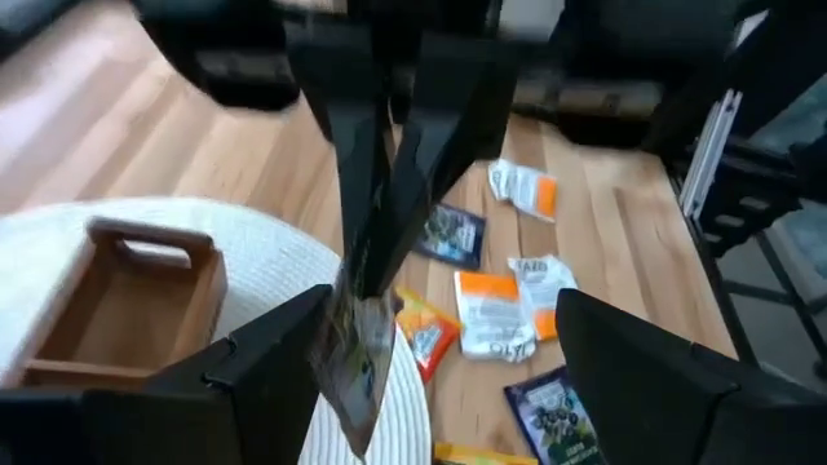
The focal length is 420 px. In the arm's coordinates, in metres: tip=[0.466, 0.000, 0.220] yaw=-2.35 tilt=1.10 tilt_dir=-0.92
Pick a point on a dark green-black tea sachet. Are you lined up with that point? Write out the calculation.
Dark green-black tea sachet: at (357, 361)
Where the gripper would land, going straight down: below the image
Gap right in the image ≈ -0.021 m
Gap up in the image ≈ -0.006 m (measured in the arm's xy plane; from this camera angle, the point appears above the landing spot)
Image right, in the arm's axes = (cos(yaw), sin(yaw)) = (cos(-2.35), sin(-2.35)) = (-0.703, -0.711)
Image up, in the arm's axes = (-sin(yaw), cos(yaw)) = (0.711, -0.703)
Move = gap right × image right + gap up × image up = -0.021 × (-0.703, -0.711) + (-0.006) × (0.711, -0.703) = (0.010, 0.019) m
Target = tip + move = (0.466, 0.000) + (0.010, 0.019) = (0.476, 0.019) m
Length of the move = √(0.010² + 0.019²) = 0.021 m
Lined up (within 0.02 m)? 0.021 ≥ 0.02, so no
